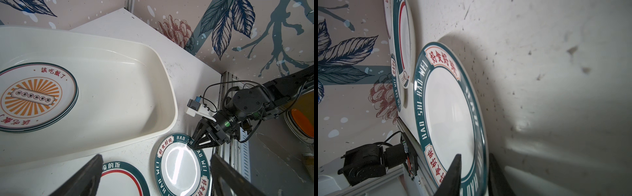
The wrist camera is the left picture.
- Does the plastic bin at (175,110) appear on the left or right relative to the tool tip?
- Looks like right.
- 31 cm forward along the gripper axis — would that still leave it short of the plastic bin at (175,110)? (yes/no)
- No
